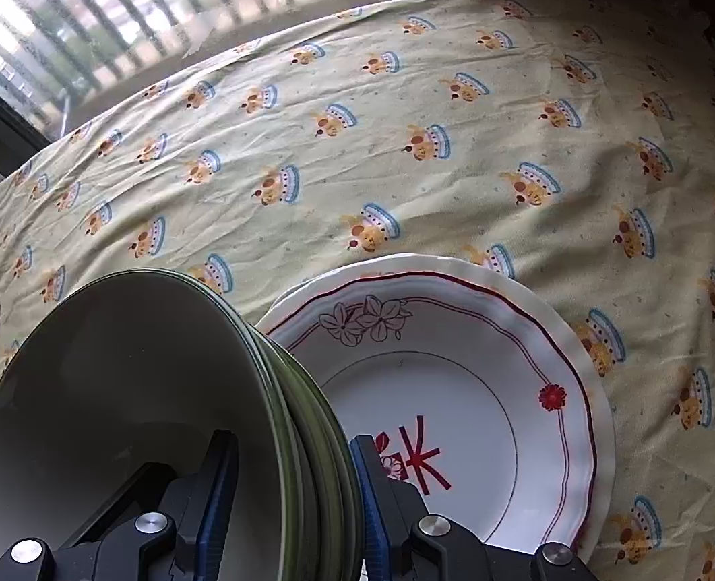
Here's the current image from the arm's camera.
the depth at the spot at pixel (426, 212)? A rough figure will do.
Answer:
268 millimetres
the depth at the spot at pixel (600, 357)? A rough figure will do.
Answer:
215 millimetres
the depth at the spot at pixel (394, 181)? A rough figure will do.
Answer:
287 millimetres
the depth at the spot at pixel (463, 412)? A rough figure will do.
Answer:
193 millimetres
the depth at the spot at pixel (17, 432)? A rough figure will do.
Answer:
100 millimetres
the depth at the spot at pixel (194, 344)? A rough figure will do.
Answer:
113 millimetres
Measure the spot at pixel (16, 50) to the spot at pixel (194, 344), straight line. A rough figure will do.
Answer:
717 millimetres
distance from the spot at pixel (394, 181) to the spot at pixel (463, 412)? A rough figure will do.
Answer:
166 millimetres
